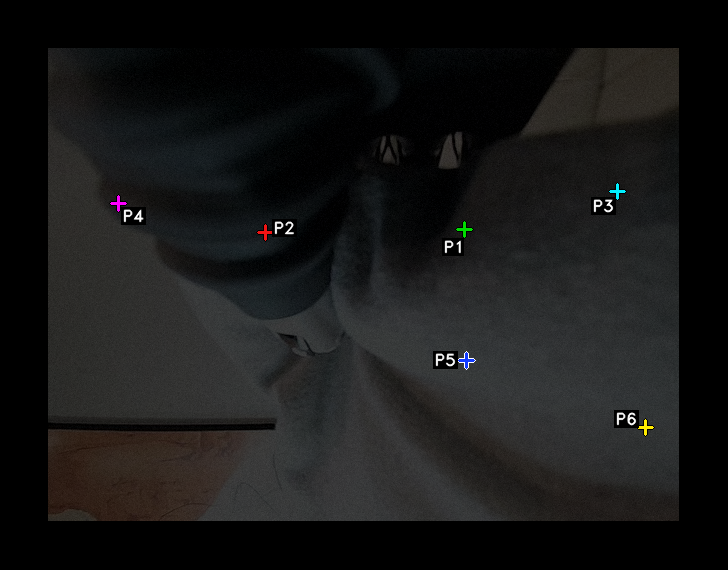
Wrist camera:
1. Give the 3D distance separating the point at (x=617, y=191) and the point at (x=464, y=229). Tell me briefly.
Approximately 1.1 in.
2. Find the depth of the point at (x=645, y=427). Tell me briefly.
Maybe 2.8 in.
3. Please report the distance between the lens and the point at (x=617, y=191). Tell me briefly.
I'd estimate 2.3 in.
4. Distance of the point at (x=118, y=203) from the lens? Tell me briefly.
Looks like 3.0 in.
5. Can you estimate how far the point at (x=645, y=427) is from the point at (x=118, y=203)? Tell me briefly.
The distance is about 5.3 in.
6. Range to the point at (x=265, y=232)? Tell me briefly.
I'd say 2.8 in.
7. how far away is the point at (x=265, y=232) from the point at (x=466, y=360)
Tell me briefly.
2.4 in
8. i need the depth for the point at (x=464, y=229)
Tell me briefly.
Roughly 3.0 in.
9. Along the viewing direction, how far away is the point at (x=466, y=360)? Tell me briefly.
Roughly 3.4 in from the viewpoint.
